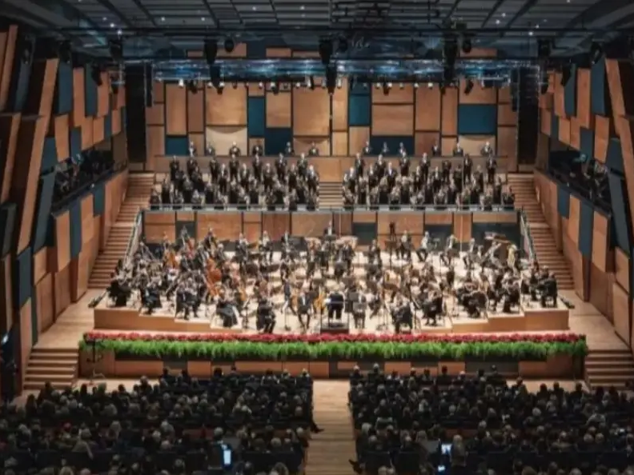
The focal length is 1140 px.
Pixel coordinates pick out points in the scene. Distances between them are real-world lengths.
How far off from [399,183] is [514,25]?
6089mm

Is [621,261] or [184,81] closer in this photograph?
[621,261]

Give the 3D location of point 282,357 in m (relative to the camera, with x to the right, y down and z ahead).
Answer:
(-0.71, 2.46, 23.30)

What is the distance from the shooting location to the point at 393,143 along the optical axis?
33.6 m

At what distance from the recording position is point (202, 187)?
30623 mm

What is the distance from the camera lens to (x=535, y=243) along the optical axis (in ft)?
98.1

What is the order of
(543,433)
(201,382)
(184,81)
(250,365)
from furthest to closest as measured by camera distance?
(184,81)
(250,365)
(201,382)
(543,433)

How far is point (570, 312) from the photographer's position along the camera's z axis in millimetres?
26520

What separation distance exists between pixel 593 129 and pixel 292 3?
8.47 meters

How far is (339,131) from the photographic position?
33657 mm

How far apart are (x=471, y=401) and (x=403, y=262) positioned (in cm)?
1025

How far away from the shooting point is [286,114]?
33624 mm

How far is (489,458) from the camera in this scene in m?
14.6

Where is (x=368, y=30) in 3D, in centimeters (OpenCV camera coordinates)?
(95, -380, 2095)

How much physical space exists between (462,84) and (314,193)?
5.88 meters

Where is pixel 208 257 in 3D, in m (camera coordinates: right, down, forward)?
(-2.48, 0.47, 26.09)

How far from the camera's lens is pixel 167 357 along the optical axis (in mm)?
23310

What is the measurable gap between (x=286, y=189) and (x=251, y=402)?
1321 centimetres

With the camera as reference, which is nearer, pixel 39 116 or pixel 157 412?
pixel 157 412

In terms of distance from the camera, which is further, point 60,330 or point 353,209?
point 353,209

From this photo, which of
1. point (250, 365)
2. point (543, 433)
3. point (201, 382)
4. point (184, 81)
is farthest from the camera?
point (184, 81)

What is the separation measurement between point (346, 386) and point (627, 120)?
762 centimetres

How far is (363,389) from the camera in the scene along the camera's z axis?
1925cm
